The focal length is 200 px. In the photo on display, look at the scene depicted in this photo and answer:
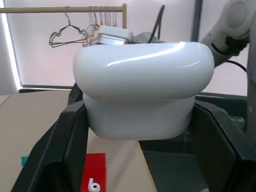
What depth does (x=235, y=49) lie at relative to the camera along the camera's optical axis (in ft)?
1.141

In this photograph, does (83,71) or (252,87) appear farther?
(252,87)

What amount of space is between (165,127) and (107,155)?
303 mm

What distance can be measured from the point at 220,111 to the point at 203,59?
2.4 centimetres

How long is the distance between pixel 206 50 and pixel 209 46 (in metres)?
0.332

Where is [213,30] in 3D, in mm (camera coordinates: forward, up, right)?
(363, 119, 156)

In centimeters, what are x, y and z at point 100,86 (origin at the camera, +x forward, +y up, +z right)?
(7.3, 0.4, -1.0)

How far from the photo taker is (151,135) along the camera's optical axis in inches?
3.74

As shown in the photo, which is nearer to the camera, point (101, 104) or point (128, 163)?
point (101, 104)

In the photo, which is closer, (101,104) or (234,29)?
(101,104)

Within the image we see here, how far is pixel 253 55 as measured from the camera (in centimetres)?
28.9

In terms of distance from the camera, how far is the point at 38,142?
6.7cm

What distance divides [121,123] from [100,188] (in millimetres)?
242

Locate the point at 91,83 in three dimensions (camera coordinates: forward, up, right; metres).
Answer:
(0.073, 0.005, -0.014)

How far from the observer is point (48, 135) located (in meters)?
0.069

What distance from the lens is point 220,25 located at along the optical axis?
33.7 centimetres

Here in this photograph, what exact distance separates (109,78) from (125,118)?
0.084 feet

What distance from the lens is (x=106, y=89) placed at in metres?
0.074

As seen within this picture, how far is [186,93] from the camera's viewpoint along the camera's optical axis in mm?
77

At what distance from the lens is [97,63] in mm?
72

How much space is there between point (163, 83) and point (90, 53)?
30mm
